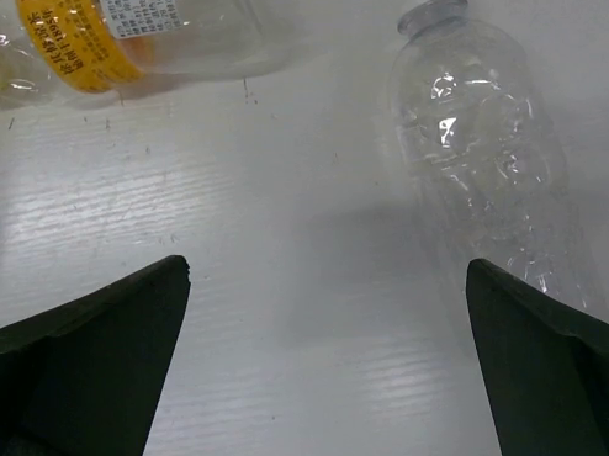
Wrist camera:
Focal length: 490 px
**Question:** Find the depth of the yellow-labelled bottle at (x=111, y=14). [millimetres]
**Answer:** 183 millimetres

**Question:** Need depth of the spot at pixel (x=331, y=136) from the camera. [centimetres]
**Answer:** 24 centimetres

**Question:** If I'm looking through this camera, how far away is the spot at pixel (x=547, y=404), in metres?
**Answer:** 0.09 metres

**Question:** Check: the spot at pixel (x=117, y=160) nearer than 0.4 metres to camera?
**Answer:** yes

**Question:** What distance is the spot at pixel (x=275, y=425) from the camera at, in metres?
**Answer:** 0.26 metres

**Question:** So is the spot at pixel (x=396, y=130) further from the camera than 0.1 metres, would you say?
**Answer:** yes

